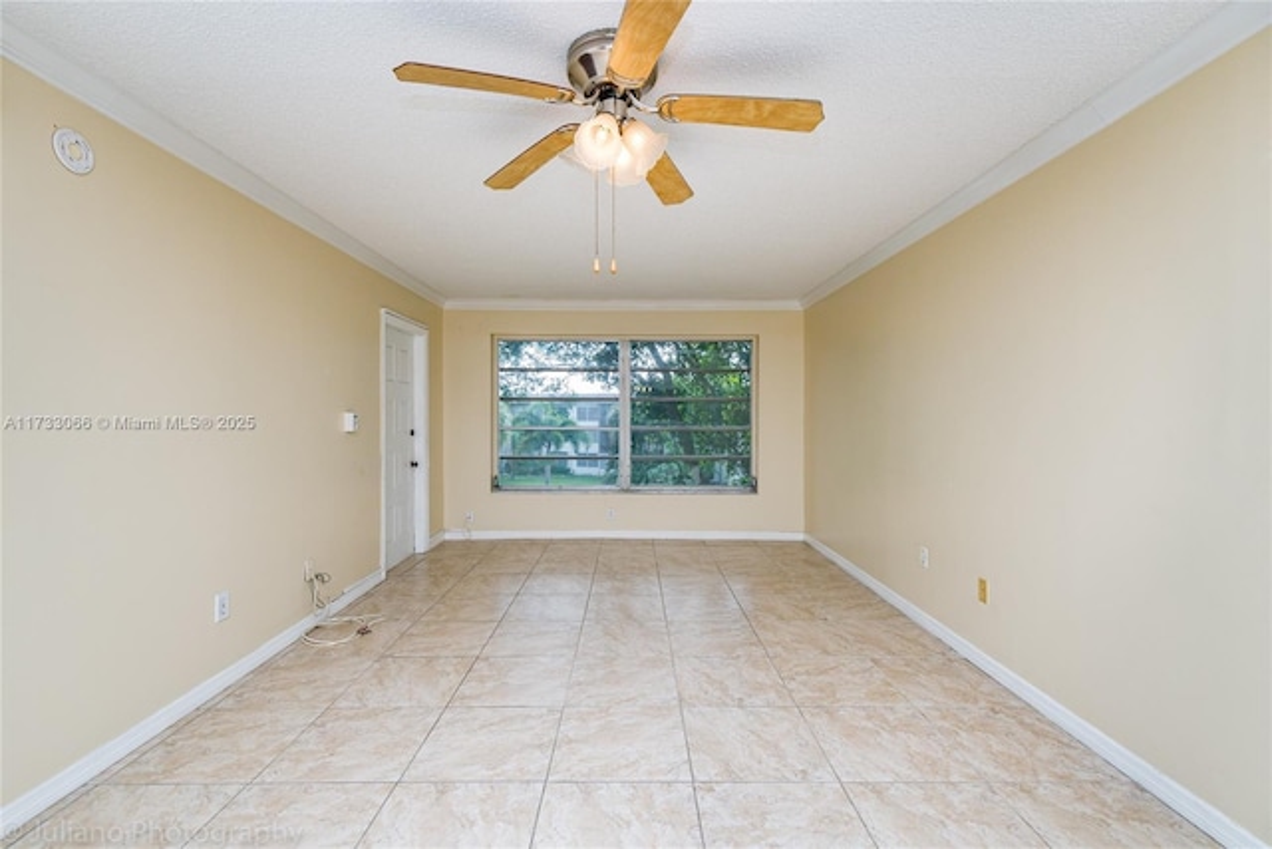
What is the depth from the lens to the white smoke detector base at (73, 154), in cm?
184.1
